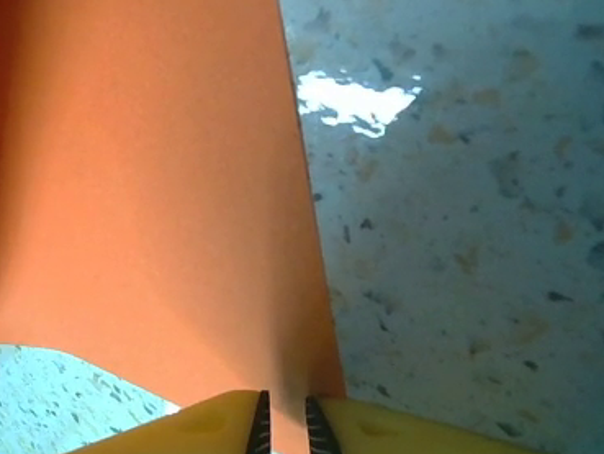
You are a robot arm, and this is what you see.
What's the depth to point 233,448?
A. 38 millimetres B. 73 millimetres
B. 73 millimetres
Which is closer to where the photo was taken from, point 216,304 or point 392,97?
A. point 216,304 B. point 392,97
B. point 392,97
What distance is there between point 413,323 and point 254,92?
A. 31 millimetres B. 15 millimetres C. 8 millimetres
A. 31 millimetres
